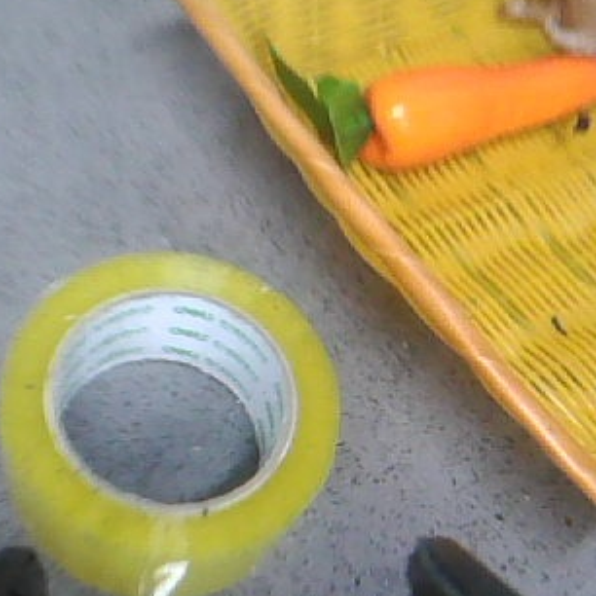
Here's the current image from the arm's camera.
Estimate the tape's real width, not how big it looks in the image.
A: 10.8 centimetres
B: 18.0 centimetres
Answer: A
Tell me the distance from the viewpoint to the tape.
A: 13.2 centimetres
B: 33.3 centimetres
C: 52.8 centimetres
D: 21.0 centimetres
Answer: B
